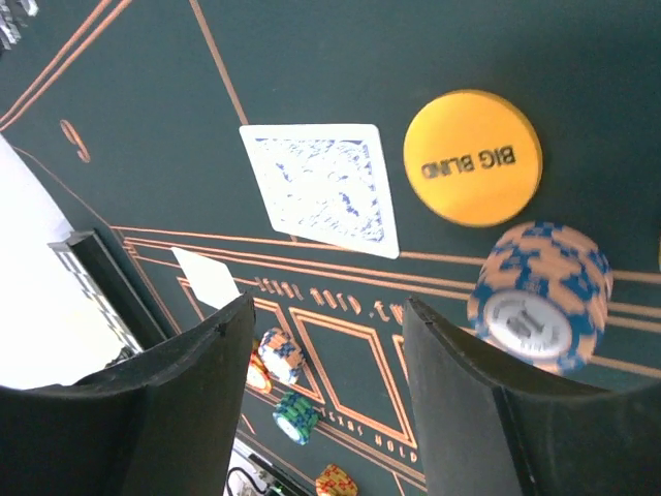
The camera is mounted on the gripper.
Q1. To centre the yellow disc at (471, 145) in the shot, which way should the camera pan, left or right?
A1. Right.

Q2. If a detector's box for the playing card at (320, 173) landed squarely on the yellow disc, is the box displaced to the right or left of where it belongs?
A2. Right.

Q3. With +z pointing forward from the camera, does the yellow disc have the lesser z coordinate compared with the playing card at (320, 173)?
A3. Yes.

